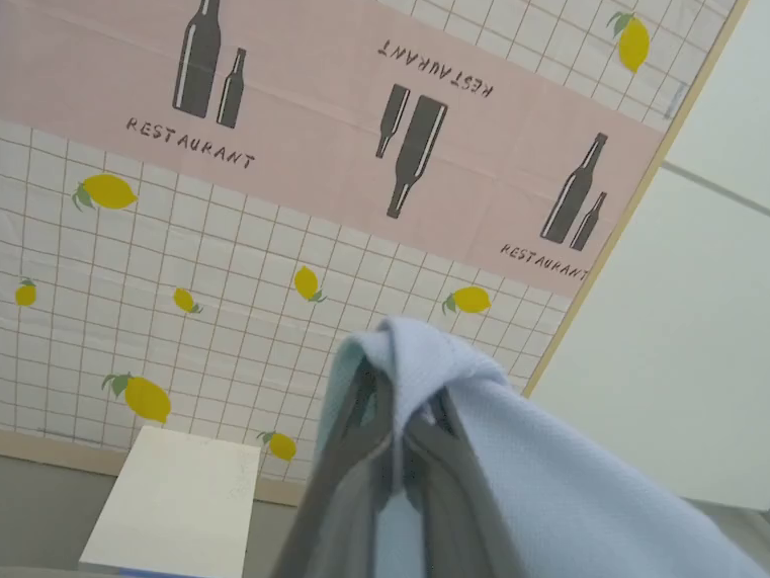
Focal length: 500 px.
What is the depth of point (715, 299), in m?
1.103
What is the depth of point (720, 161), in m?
0.952
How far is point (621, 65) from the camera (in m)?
0.680
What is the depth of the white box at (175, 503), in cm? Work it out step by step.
True span ≈ 20.7 cm
Opposite edges: (111, 492), (251, 516)
Span in pixels = √((251 - 111)² + (516 - 492)²) = 142 px
Depth = focal length · true span / span in pixels = 500 · 20.7 / 142 = 72.9 cm
